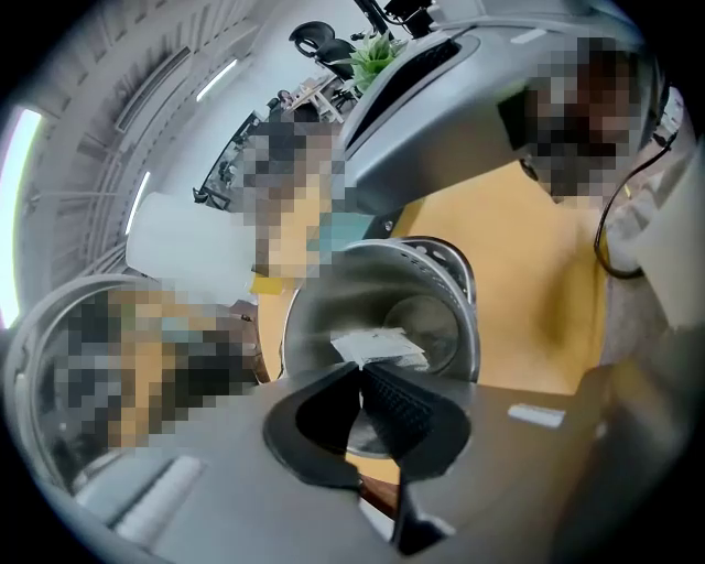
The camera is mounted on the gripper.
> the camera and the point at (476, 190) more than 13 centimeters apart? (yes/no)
yes
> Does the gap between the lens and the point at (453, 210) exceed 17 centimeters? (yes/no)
yes
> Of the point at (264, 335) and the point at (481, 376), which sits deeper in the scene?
Looks like the point at (264, 335).
